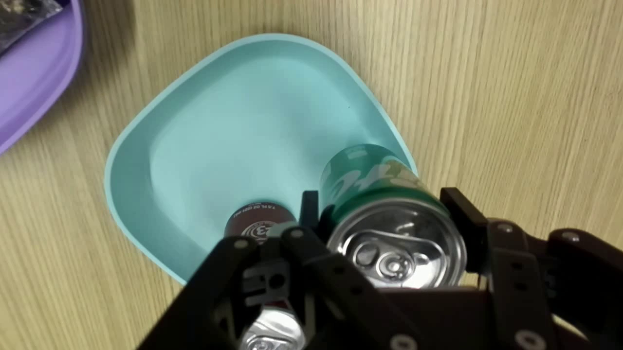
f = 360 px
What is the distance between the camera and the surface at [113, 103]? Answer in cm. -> About 23.1 centimetres.
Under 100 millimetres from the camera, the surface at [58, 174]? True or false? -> False.
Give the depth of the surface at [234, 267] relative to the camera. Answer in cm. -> About 10.4 centimetres.
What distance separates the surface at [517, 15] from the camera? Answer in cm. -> About 24.2 centimetres.
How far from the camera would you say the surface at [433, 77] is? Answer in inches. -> About 9.9 inches.
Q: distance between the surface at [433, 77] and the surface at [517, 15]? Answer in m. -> About 0.068 metres.
